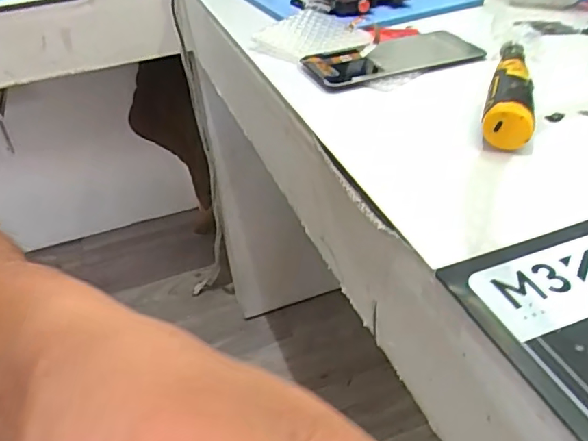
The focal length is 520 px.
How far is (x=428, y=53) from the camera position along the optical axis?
475mm

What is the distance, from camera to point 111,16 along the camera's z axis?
2.581ft

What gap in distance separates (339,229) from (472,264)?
5.50 inches

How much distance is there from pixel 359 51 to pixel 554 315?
0.320m

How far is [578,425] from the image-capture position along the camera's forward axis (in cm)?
19.4

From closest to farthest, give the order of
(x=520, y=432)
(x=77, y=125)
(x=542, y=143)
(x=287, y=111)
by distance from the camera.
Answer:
(x=520, y=432) → (x=542, y=143) → (x=287, y=111) → (x=77, y=125)

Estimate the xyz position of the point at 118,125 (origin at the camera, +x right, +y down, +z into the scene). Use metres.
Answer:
(-0.445, -0.241, 1.326)

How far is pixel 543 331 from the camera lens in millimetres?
229

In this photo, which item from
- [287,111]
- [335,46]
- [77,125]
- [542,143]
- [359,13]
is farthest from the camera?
[77,125]

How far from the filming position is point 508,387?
0.743 ft

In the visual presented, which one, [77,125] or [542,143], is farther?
[77,125]

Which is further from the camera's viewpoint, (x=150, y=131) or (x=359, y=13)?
(x=150, y=131)

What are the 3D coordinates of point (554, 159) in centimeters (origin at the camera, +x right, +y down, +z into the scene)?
(17.5, -4.1, 35.2)

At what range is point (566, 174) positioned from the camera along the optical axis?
34.8 cm

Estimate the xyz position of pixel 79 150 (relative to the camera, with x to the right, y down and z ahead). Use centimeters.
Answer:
(-54.1, -17.7, 131.8)

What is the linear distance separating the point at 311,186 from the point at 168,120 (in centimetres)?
83.7

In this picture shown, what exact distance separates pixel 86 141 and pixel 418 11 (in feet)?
3.234

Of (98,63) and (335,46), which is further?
(98,63)

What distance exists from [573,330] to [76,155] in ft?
4.278

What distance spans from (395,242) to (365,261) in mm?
61

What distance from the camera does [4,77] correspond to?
758mm

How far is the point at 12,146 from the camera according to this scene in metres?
1.270

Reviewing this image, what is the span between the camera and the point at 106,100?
1.287 meters
